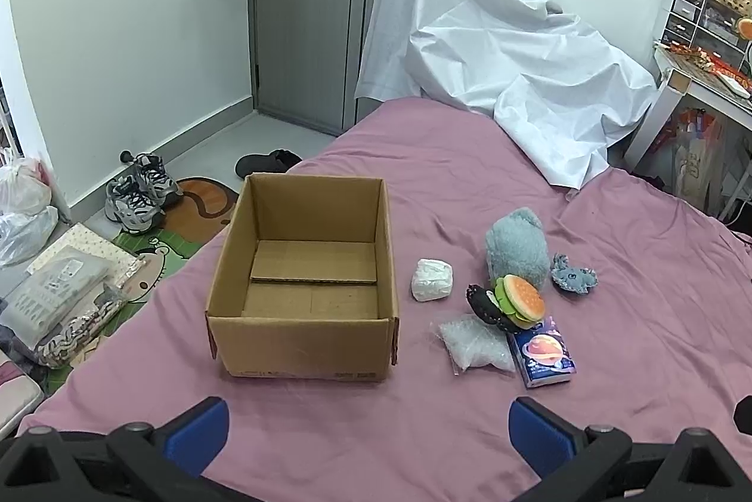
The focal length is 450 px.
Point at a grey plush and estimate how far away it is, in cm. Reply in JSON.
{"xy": [516, 249], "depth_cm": 44.0}
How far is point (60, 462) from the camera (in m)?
0.07
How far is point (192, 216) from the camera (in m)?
1.22
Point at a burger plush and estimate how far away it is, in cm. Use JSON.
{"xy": [522, 299], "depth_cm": 40.3}
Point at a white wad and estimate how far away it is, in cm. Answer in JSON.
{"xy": [432, 280], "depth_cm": 46.0}
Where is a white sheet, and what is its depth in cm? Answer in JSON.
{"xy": [495, 57], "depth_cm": 82.5}
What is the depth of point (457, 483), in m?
0.34
